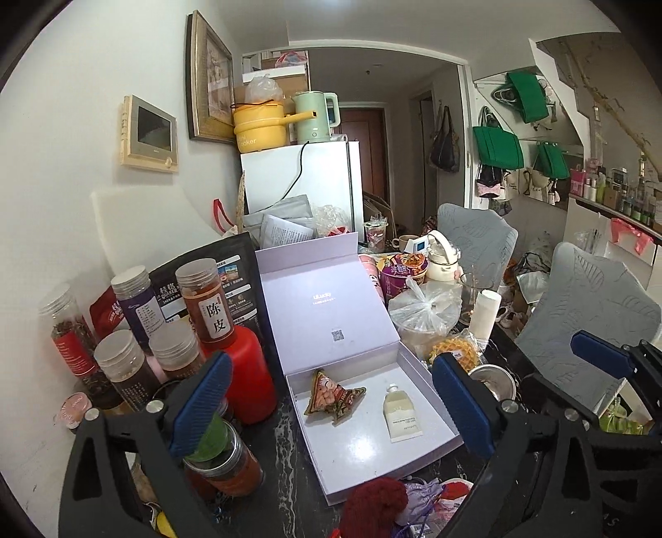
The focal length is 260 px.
> Which sits closer to the camera, point (461, 113) or point (390, 128), in this frame? Answer in a sentence.
Depth-wise, of point (461, 113) and point (390, 128), the nearer is point (461, 113).
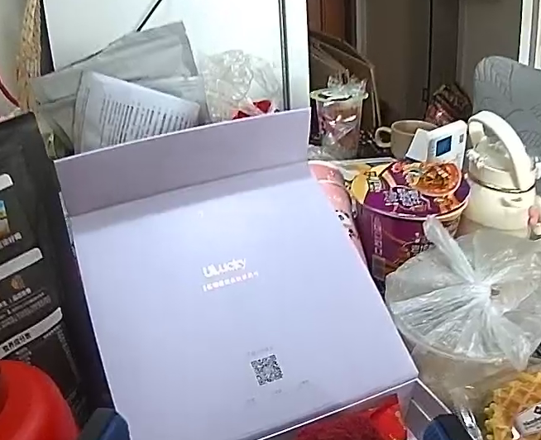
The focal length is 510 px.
> Which sits closer to the camera, point (366, 151) or point (181, 184), in this frame? Answer in a sentence.
Depth-wise, of point (366, 151) and point (181, 184), the nearer is point (181, 184).
